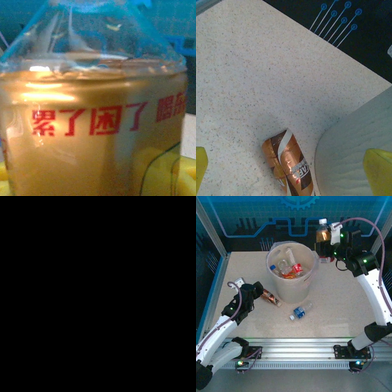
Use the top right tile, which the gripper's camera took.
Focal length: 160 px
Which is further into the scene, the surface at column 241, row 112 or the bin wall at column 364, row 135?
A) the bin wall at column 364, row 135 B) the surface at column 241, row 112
B)
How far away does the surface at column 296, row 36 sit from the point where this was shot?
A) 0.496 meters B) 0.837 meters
A)
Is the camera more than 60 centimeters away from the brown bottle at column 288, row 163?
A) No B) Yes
A)
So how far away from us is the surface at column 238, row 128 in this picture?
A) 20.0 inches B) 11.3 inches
B)
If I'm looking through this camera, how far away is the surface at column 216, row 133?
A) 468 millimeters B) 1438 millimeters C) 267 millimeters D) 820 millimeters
C)
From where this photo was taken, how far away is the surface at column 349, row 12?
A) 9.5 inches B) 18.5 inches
B)
